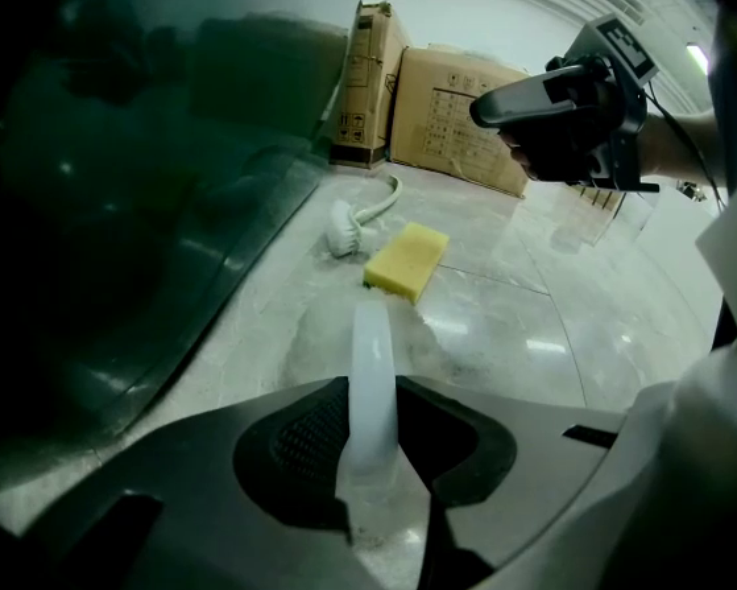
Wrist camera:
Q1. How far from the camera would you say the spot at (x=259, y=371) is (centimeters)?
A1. It's about 16.5 cm away.

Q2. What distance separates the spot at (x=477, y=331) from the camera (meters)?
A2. 0.214 m.

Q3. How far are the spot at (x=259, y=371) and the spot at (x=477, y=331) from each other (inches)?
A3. Estimated: 9.2 in.

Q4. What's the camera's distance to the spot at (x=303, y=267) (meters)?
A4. Its depth is about 0.261 m.

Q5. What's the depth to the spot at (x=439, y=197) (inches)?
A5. About 19.2 in from the camera.

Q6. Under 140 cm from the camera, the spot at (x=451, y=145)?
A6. Yes.

